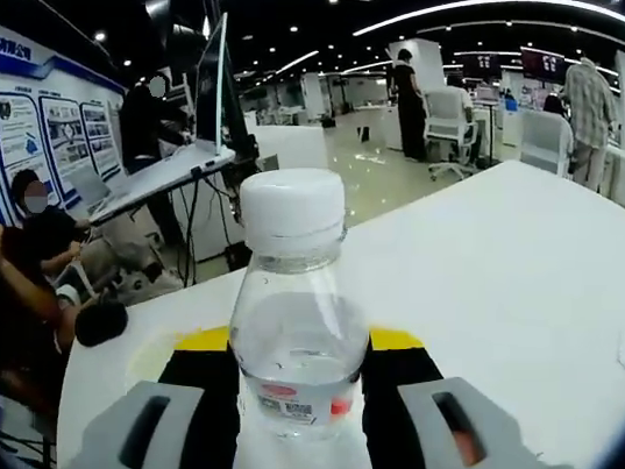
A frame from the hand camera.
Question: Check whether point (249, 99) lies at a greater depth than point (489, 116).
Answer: Yes.

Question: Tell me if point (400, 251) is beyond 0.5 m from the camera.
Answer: No.

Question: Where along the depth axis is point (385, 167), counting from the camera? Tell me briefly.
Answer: 3.09 m or so.

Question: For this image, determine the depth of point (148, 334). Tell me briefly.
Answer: Somewhere near 0.23 m.

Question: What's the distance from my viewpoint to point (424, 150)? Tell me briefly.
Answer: Maybe 2.86 m.

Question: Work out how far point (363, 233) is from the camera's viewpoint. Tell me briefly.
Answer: 0.36 m from the camera.

